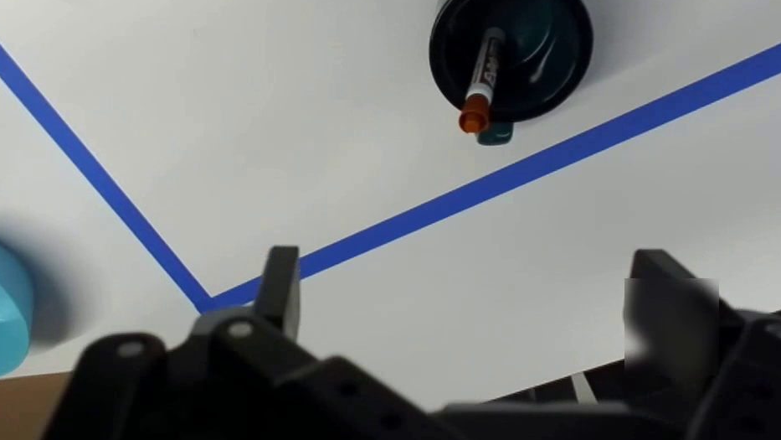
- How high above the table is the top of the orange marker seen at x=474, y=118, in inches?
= 5.2
